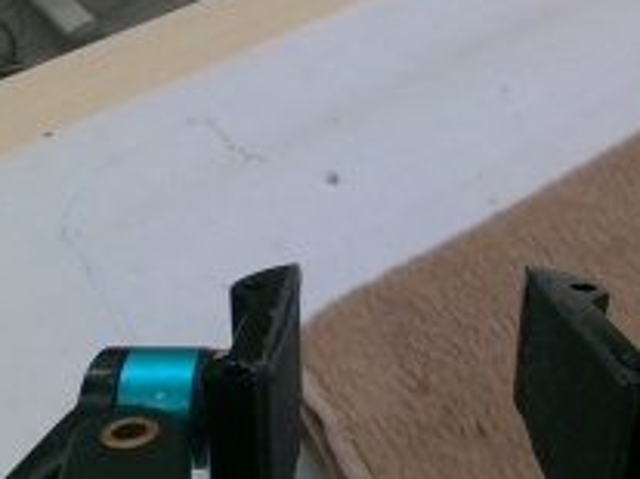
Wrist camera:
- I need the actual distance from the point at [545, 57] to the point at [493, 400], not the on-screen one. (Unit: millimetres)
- 179 mm
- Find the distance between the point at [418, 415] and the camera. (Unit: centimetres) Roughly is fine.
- 16 cm
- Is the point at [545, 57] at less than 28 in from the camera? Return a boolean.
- true
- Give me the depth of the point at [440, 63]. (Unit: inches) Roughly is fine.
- 12 in
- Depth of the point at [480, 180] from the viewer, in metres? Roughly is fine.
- 0.25 m
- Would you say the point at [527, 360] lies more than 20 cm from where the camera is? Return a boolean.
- false
